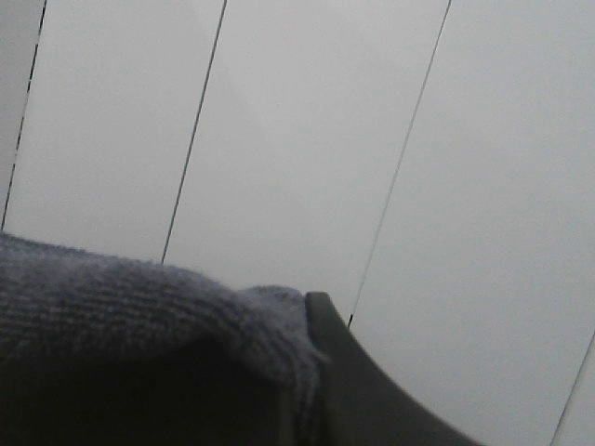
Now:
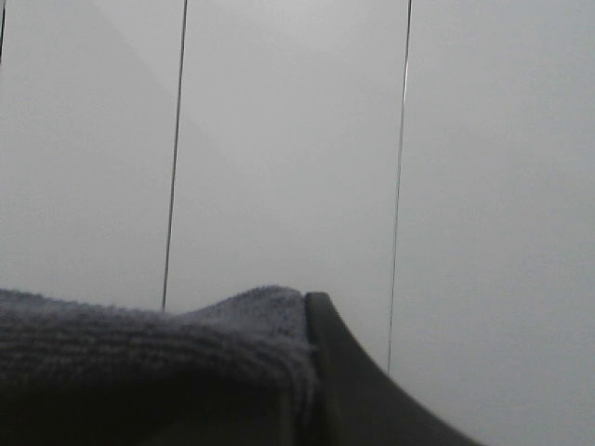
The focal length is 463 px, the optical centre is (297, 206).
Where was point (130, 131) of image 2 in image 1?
[166, 67]
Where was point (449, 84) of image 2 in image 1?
[466, 85]
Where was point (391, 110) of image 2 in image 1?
[408, 98]
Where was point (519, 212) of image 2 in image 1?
[497, 215]
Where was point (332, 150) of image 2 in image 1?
[345, 125]
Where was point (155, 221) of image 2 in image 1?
[176, 154]
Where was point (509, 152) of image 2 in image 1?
[504, 161]
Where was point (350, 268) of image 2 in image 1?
[338, 232]
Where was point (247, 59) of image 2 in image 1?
[285, 22]
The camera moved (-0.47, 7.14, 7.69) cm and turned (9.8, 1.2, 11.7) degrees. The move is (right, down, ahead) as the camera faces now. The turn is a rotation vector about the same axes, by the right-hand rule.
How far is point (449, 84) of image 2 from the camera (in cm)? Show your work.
In image 1: (466, 85)
Lens distortion: small
Without the rotation = (466, 85) rotated by (-9.8, -1.2, -11.7) degrees = (431, 138)
Parallax in y = 138 − 84 = 54 px
Pixels from centre = 138 − 206 = -68 px
Depth = (focal length × move down − pixels from centre × move ahead) / parallax = (463 × 7.14 − (-68) × 7.69) / 54 = (3305.82 − (-522.92)) / 54 = 3828.74 / 54 = 70.9 cm
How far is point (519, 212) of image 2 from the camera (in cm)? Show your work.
In image 1: (497, 215)
Lens distortion: small
Without the rotation = (497, 215) rotated by (-9.8, -1.2, -11.7) degrees = (493, 254)
Parallax in y = 254 − 212 = 42 px
Pixels from centre = 254 − 206 = 48 px
Depth = (focal length × move down − pixels from centre × move ahead) / parallax = (463 × 7.14 − 48 × 7.69) / 42 = (3305.82 − 369.12) / 42 = 2936.7 / 42 = 69.9 cm
